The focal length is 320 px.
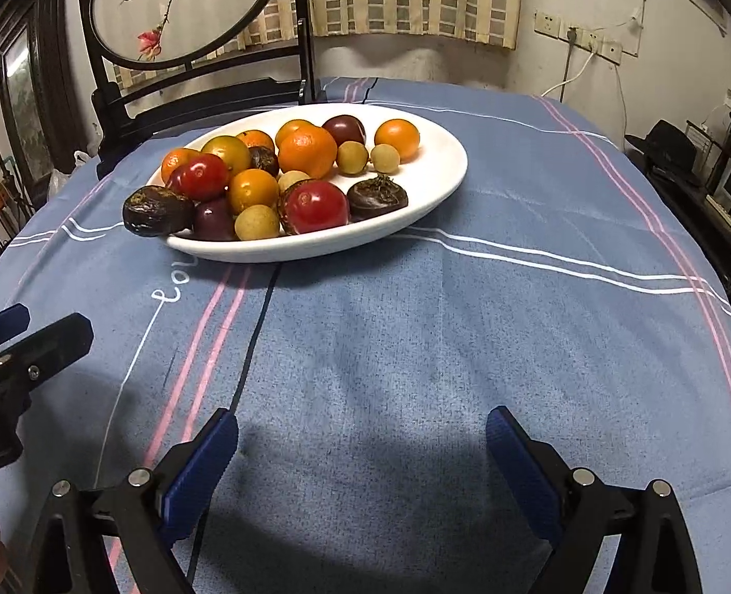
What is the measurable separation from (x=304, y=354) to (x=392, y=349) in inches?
1.61

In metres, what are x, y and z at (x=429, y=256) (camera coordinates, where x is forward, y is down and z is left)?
(0.182, -0.024, -0.037)

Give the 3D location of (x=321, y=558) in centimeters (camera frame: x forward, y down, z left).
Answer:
(8.5, 9.3, 1.6)

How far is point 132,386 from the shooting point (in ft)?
0.43

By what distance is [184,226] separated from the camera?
0.16 meters

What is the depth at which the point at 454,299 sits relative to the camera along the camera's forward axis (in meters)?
0.16

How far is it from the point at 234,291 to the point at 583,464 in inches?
7.80

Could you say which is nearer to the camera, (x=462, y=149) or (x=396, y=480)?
(x=396, y=480)

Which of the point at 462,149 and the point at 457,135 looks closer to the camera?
the point at 462,149

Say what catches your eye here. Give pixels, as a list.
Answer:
- white oval plate (439, 176)

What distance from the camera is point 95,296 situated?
174mm

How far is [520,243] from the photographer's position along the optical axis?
0.641ft

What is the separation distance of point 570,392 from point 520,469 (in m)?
0.07

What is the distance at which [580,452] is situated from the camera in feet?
0.34

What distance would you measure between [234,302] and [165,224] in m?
0.06

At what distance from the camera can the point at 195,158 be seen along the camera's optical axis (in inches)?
6.12

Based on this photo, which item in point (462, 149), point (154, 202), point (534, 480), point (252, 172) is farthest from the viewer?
point (462, 149)

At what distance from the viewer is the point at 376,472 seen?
0.353 feet
